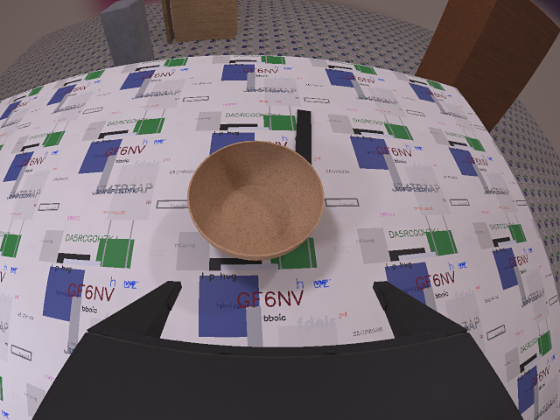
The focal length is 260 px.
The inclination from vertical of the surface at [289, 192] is 47°.
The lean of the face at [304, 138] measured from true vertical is 90°.
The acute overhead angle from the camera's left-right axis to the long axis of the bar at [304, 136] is 86°.
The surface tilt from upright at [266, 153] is 16°.
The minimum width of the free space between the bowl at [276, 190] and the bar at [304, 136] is 3.5 cm.
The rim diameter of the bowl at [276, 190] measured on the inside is 14.4 cm.
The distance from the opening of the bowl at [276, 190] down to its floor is 5.2 cm.
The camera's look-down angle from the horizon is 60°.
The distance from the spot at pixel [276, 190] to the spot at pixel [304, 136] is 11.9 cm.
